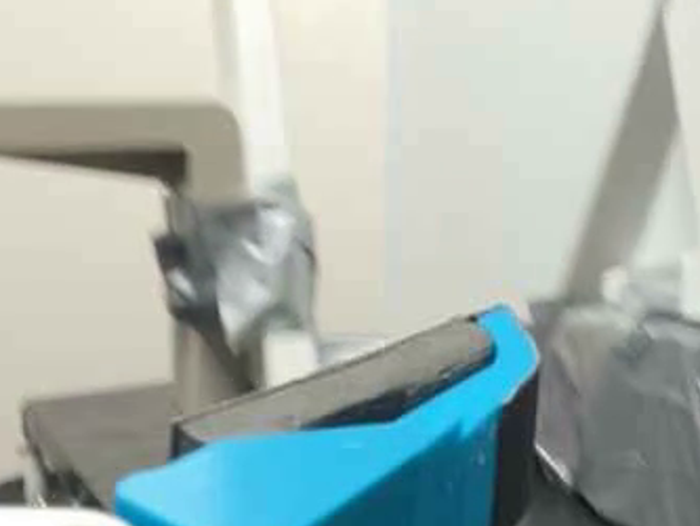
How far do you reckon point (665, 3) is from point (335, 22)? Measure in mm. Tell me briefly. A straight line from point (665, 3) to point (335, 22) would be 668 millimetres long.
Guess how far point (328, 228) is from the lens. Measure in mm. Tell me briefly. The estimated depth of point (328, 228) from the camera is 1158 millimetres.
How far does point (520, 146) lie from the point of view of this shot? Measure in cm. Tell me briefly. The estimated depth of point (520, 146) from the camera is 64.8 centimetres.
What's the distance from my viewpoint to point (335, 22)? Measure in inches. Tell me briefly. The depth of point (335, 22) is 44.9 inches.
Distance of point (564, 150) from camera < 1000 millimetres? yes
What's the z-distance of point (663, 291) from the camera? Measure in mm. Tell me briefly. The distance between the lens and point (663, 291) is 532 millimetres.
